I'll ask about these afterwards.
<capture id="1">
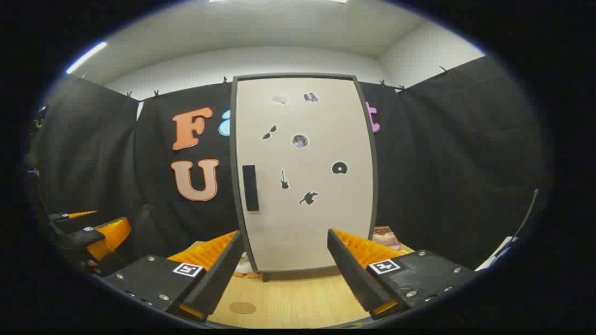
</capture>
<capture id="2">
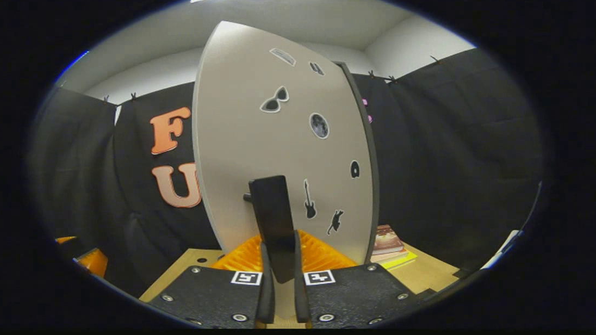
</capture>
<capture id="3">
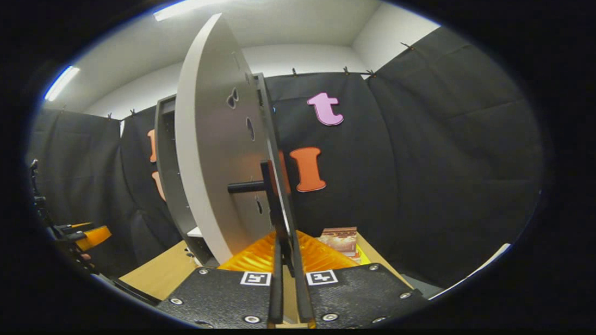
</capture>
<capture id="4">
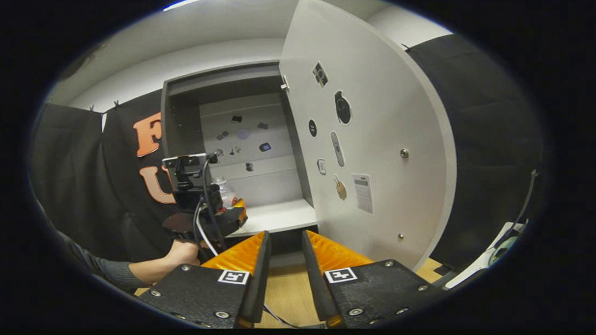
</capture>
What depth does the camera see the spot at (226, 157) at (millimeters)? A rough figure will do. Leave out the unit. 717
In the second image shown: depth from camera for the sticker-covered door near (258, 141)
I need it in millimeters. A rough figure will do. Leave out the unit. 150
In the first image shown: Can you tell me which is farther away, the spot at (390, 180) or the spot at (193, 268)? spot at (390, 180)
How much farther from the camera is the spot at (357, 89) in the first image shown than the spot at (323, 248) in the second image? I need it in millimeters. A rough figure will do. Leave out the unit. 311
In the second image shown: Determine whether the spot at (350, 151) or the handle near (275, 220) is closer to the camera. handle near (275, 220)
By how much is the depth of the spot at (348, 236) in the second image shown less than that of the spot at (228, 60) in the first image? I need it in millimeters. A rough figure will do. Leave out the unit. 636
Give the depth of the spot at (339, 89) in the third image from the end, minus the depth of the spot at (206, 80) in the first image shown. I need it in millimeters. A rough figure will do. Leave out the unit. -577
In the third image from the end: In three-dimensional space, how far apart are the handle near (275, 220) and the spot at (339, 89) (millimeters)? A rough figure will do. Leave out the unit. 310
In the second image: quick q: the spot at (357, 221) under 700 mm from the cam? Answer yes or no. Yes.
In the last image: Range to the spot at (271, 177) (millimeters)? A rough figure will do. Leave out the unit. 788
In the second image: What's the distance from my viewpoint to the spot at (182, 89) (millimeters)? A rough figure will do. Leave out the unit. 699
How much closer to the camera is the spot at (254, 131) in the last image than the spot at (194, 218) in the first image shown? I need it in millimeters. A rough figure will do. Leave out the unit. 130
